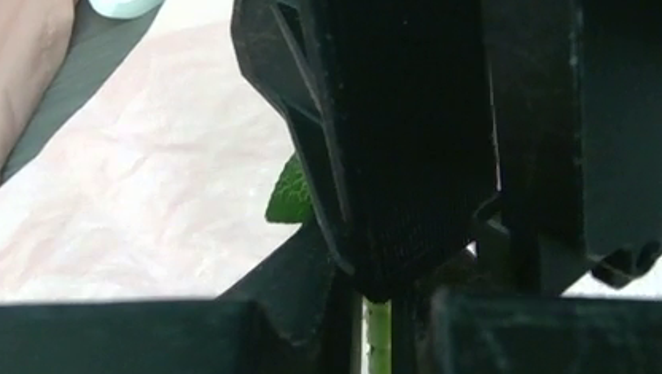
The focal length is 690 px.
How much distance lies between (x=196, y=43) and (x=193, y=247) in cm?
14.5

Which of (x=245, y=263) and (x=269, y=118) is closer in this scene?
(x=245, y=263)

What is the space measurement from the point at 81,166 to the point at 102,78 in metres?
0.066

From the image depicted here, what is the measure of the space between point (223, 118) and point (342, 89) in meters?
0.388

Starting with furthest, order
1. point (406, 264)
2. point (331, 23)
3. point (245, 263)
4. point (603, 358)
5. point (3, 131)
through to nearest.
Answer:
point (3, 131), point (245, 263), point (406, 264), point (331, 23), point (603, 358)

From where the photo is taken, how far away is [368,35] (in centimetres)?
6.8

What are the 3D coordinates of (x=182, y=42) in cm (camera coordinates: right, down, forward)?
(-10.3, -10.1, 48.0)

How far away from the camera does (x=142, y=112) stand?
0.467m

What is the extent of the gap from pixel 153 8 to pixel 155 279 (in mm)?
198

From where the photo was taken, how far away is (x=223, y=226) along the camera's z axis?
42.5cm

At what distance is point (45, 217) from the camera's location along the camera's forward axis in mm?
450

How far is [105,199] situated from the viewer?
17.66 inches

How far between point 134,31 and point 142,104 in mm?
62

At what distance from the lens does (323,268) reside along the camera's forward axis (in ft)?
0.310

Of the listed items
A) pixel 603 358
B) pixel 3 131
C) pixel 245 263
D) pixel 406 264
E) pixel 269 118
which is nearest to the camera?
pixel 603 358

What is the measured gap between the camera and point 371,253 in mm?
87

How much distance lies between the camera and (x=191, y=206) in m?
0.434

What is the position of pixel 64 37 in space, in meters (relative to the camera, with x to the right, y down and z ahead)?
(-0.186, -0.106, 0.488)

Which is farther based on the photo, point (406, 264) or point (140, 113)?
point (140, 113)

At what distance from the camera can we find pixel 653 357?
3.2cm

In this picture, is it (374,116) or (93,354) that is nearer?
(93,354)

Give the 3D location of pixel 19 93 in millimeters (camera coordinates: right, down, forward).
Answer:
(-209, -64, 476)

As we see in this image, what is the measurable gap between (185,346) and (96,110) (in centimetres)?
47.0
